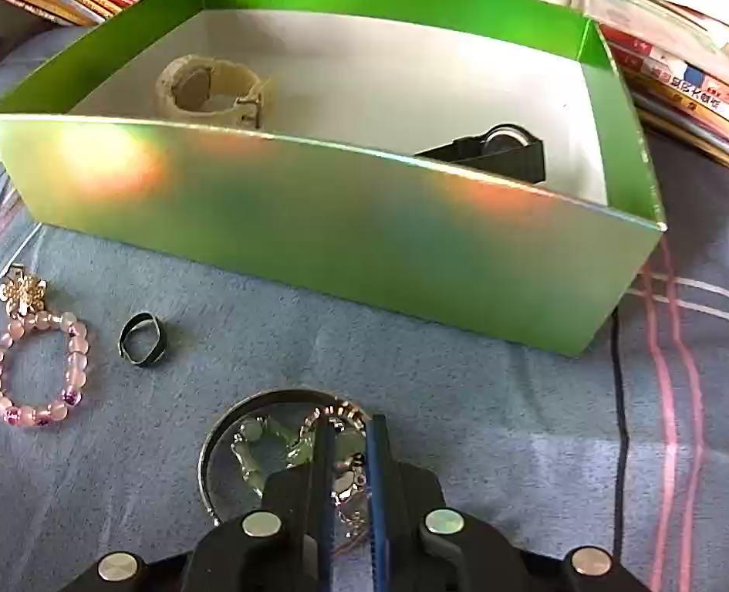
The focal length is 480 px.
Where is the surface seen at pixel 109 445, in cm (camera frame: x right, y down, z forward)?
(-9.1, 5.3, 14.5)

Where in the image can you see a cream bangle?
(210, 87)

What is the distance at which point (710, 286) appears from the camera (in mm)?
196

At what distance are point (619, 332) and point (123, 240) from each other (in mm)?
224

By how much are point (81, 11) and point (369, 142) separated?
0.385m

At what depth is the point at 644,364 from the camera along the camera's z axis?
16.9 centimetres

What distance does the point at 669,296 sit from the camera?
19.3 cm

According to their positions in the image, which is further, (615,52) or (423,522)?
(615,52)

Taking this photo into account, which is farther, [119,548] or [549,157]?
[549,157]

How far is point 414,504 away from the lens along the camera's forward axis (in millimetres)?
86

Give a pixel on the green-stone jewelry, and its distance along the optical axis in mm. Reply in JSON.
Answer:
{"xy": [275, 442], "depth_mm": 148}

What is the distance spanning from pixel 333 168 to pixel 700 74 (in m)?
0.234

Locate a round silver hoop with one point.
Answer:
(214, 465)

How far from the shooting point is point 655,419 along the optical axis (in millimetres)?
152

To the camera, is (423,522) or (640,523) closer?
(423,522)

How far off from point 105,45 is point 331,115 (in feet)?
0.472

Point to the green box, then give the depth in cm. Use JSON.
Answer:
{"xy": [329, 218], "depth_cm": 15.1}

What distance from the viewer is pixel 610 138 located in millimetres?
178

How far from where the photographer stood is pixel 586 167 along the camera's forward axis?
0.211m

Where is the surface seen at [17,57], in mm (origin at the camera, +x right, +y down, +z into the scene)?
(-380, -268, 370)

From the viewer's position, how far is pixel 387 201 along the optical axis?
0.452 feet
